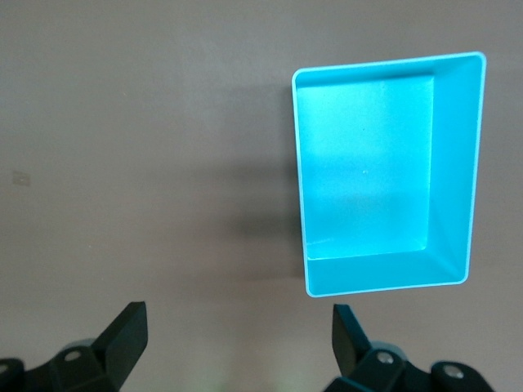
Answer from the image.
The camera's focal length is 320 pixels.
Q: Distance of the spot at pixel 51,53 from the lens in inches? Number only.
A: 19
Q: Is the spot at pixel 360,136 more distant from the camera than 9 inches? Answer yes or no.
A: Yes.
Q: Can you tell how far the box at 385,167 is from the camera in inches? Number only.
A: 20
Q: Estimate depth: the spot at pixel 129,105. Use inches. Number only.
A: 19
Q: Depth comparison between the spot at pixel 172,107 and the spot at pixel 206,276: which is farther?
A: spot at pixel 206,276
